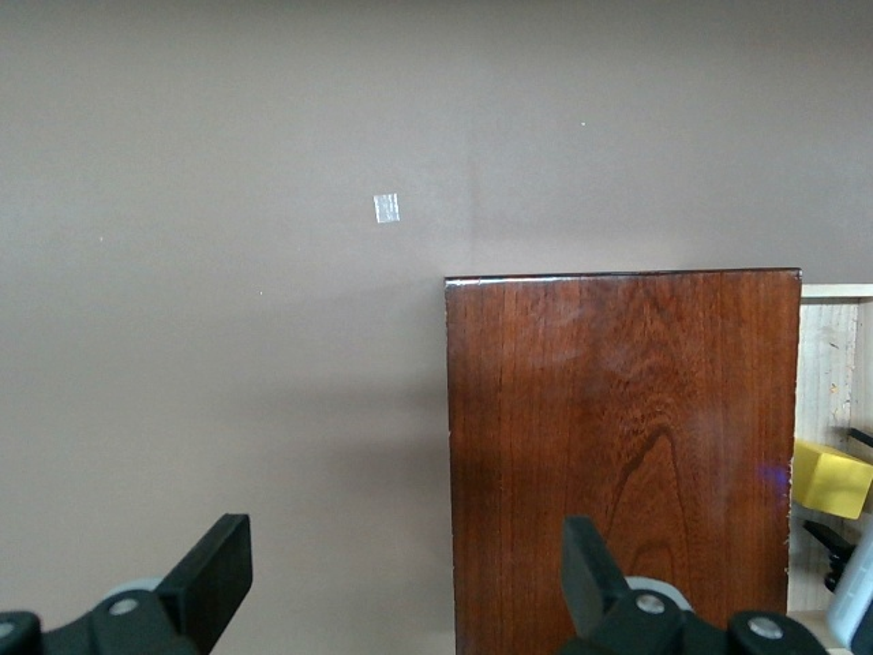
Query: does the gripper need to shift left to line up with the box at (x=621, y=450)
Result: nope
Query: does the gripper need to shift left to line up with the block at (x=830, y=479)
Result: nope
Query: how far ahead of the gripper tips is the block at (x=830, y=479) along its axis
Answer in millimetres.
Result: 264 millimetres
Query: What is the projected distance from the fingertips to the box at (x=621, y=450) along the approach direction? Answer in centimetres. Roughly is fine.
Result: 22 centimetres
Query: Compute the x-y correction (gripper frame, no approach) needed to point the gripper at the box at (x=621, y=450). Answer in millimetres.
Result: right 142 millimetres, then down 43 millimetres
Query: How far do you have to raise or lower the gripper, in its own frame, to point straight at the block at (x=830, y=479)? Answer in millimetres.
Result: down 82 millimetres
